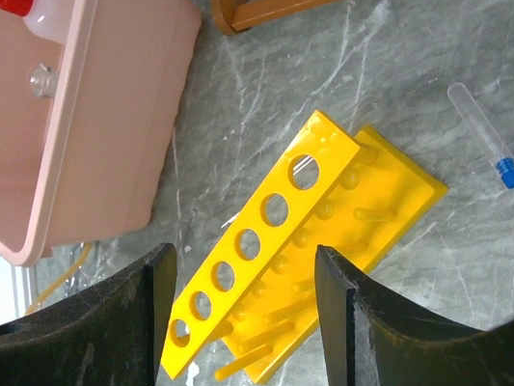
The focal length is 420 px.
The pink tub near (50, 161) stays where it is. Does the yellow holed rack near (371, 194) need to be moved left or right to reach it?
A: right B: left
B: left
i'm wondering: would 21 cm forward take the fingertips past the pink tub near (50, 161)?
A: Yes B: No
A: Yes
